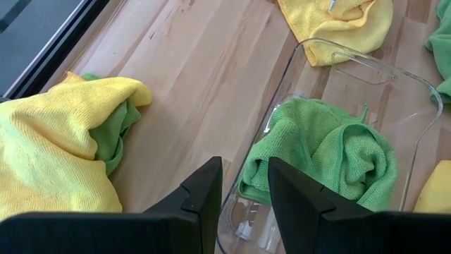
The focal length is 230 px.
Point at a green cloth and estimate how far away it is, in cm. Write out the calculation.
Location: (318, 137)
Endpoints: (251, 149), (395, 158)
Size in pixels = √((395 - 251)² + (158 - 149)²) = 144 px
Actual size ≈ 15.6 cm
Distance from the camera = focal length × actual size / size in pixels = 230 × 15.6 / 144 = 24.9 cm
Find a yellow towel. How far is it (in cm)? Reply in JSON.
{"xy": [53, 180], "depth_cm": 24.6}
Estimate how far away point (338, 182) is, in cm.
24.0
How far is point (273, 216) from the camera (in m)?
0.30
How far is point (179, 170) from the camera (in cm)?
32.1
